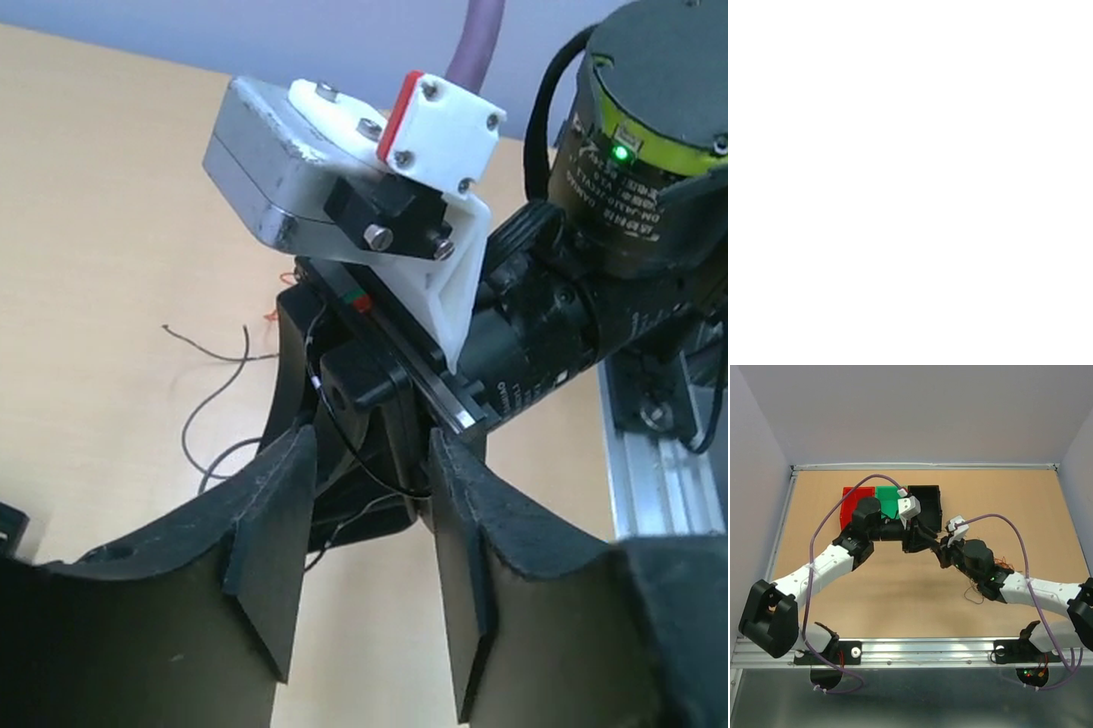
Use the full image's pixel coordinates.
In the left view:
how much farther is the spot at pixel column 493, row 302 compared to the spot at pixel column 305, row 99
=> 0.060 metres, approximately.
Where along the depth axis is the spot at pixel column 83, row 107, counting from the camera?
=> That's 0.582 metres.
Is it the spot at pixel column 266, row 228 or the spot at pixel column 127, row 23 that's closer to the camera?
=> The spot at pixel column 266, row 228 is the nearer one.
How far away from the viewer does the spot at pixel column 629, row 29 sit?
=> Maybe 0.147 metres.
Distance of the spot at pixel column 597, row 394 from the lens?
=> I'd estimate 0.478 metres.
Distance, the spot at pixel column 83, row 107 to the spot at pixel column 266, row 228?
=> It comes to 0.560 metres.
